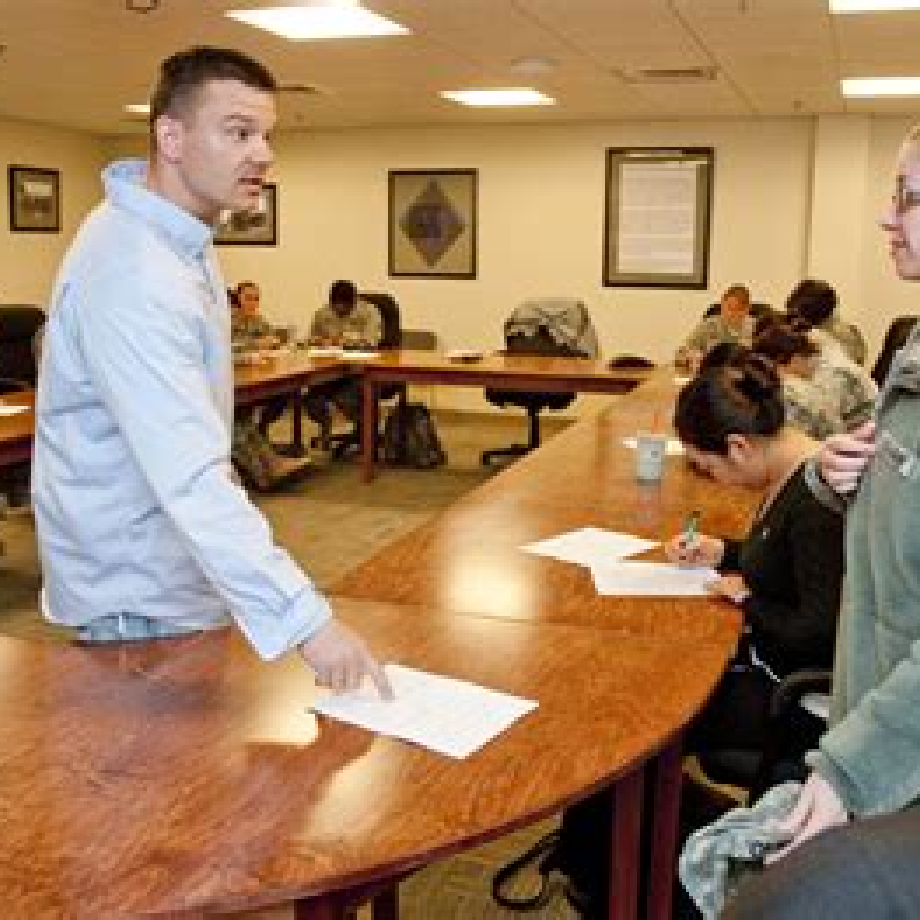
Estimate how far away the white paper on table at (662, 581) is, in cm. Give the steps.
Edges: (590, 575), (720, 576)
Physical size ~ 25.3 cm
Size in the image = sqrt((720 - 590)**2 + (576 - 575)**2) = 130 px
Focal length ~ 1200 px
Depth = focal length * physical size / size in the image = 1200 * 25.3 / 130 = 233.5 cm
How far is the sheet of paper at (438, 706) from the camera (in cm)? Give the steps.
Edges: (310, 709), (537, 704)
Physical size ~ 28.7 cm
Size in the image = sqrt((537 - 310)**2 + (709 - 704)**2) = 227 px
Depth = focal length * physical size / size in the image = 1200 * 28.7 / 227 = 151.7 cm
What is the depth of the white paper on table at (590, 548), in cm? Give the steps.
Edges: (522, 548), (658, 543)
Physical size ~ 29.7 cm
Size in the image = sqrt((658 - 522)**2 + (548 - 543)**2) = 136 px
Depth = focal length * physical size / size in the image = 1200 * 29.7 / 136 = 262.1 cm
